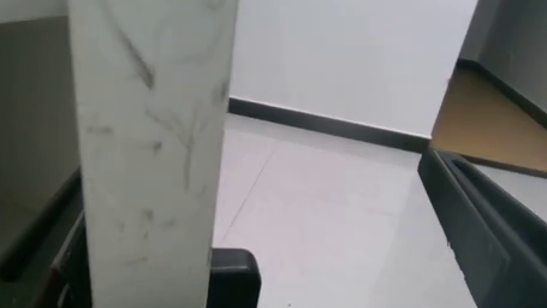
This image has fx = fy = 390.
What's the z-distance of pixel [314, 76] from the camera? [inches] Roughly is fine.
62
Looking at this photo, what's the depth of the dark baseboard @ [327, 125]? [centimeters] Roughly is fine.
163
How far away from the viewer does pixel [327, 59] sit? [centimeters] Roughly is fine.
154
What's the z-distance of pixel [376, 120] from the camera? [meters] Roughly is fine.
1.61
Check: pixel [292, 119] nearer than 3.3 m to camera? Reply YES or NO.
YES.
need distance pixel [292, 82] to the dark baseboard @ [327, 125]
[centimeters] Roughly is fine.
23
